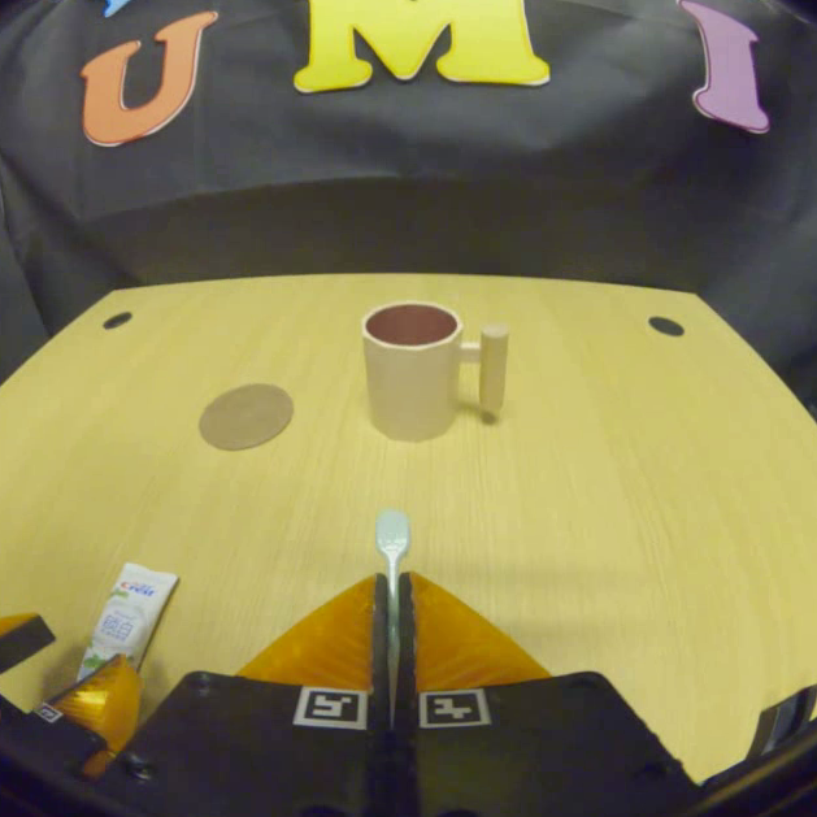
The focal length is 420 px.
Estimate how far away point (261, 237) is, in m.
0.59
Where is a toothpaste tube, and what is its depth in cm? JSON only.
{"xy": [144, 586], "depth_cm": 20.8}
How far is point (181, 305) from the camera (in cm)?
57.3
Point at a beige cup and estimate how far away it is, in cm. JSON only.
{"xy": [416, 352], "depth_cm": 27.3}
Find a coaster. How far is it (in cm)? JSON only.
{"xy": [243, 421], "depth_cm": 35.1}
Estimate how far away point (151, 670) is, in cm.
16.5
